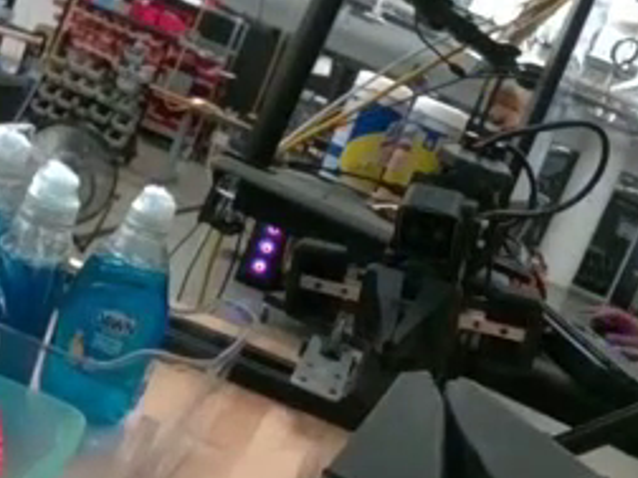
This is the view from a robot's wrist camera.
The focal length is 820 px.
| the surface at column 64, row 332 depth (from camera) (mm) | 463 |
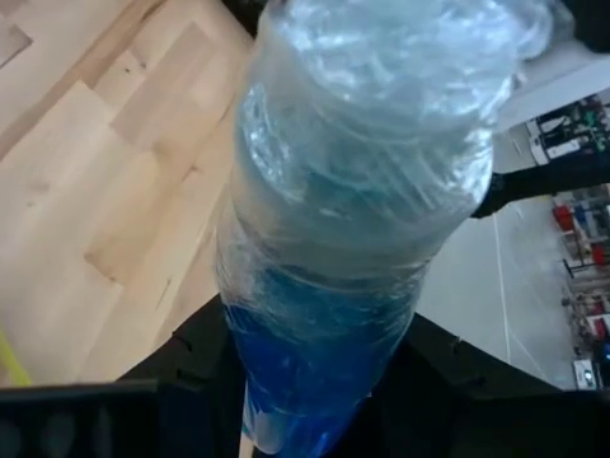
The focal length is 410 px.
| the surface at column 259, row 375 depth (from camera) (mm) | 83 |
